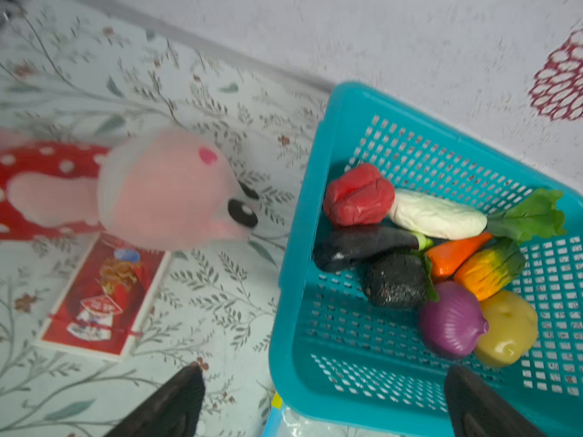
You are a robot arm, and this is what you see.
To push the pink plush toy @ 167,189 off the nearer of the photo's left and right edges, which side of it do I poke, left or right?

Right

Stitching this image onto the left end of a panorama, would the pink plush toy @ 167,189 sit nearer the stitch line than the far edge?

No

